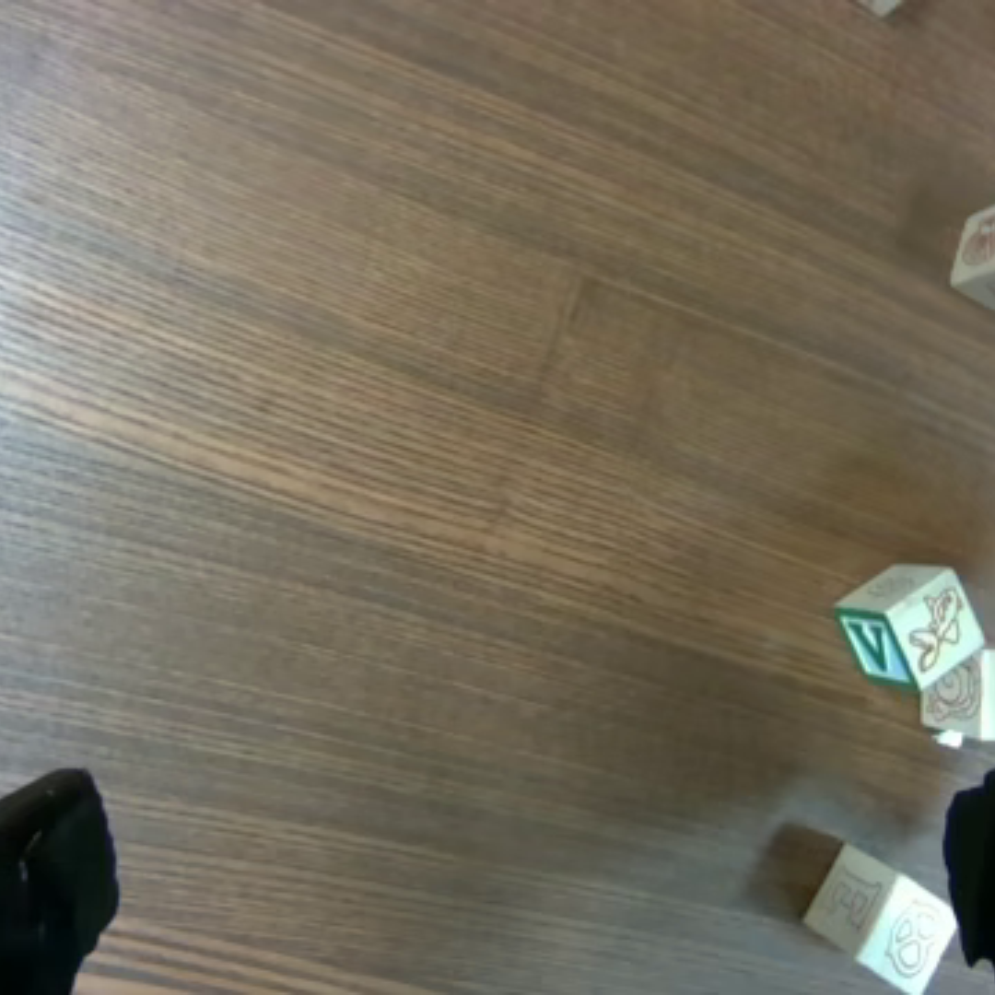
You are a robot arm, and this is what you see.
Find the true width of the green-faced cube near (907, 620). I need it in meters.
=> The green-faced cube near (907, 620): about 0.040 meters.
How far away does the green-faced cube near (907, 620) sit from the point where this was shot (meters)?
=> Roughly 0.283 meters from the viewpoint.
